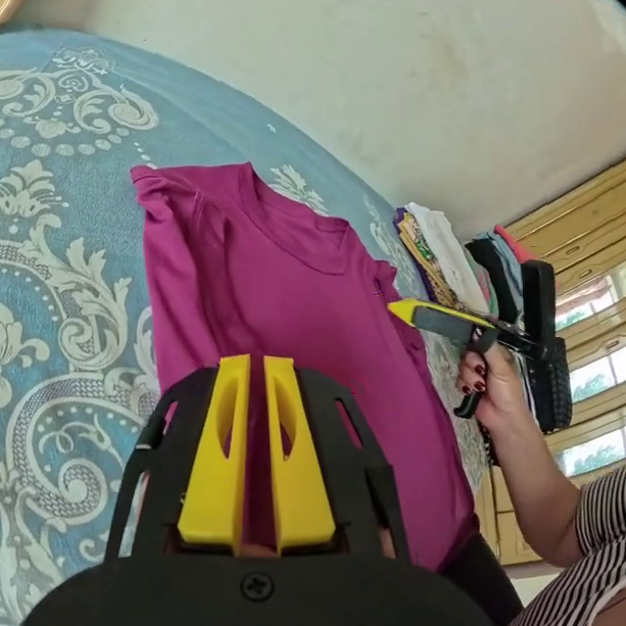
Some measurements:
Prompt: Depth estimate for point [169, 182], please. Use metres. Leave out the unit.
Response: 0.295

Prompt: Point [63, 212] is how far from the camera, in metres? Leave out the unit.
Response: 0.218

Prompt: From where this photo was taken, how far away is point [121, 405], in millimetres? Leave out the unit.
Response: 185

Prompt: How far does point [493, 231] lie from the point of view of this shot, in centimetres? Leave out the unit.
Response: 158.5

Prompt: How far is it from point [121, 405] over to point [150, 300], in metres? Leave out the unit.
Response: 0.105

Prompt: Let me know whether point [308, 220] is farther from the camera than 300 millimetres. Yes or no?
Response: Yes.

